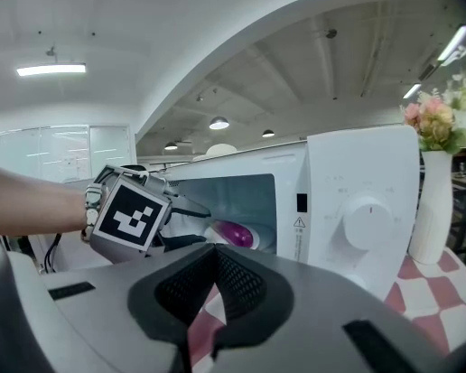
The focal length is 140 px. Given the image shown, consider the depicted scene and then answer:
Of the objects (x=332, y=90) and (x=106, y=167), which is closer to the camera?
(x=106, y=167)

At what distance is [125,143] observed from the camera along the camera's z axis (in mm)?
2559

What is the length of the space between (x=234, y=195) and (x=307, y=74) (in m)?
4.047

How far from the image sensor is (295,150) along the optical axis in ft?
0.473

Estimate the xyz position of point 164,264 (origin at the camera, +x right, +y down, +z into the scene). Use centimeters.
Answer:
(-3.9, 4.7, 6.9)

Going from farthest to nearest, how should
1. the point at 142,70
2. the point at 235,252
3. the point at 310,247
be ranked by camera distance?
1. the point at 142,70
2. the point at 310,247
3. the point at 235,252

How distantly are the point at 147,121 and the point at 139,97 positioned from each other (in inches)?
37.22

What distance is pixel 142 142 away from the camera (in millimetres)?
4424

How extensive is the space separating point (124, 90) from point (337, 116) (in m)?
6.232

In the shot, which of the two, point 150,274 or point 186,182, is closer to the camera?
point 150,274

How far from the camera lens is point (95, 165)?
2160mm

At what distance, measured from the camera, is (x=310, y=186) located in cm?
11.8

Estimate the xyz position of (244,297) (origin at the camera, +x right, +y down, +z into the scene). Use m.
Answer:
(0.008, 0.070, 0.073)

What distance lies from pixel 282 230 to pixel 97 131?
12.664 ft

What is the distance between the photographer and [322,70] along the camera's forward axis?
95.61 inches

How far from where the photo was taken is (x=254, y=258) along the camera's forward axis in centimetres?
8.4

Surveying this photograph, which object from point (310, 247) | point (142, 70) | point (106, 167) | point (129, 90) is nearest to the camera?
point (310, 247)

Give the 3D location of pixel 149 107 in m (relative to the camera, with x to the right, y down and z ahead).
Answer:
(-1.518, -1.470, 2.008)

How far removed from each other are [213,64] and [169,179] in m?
1.515

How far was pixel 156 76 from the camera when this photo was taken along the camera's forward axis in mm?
1719

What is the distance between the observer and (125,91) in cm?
227.5

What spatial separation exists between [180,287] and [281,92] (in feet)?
15.537

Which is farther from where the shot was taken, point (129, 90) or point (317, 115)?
point (317, 115)
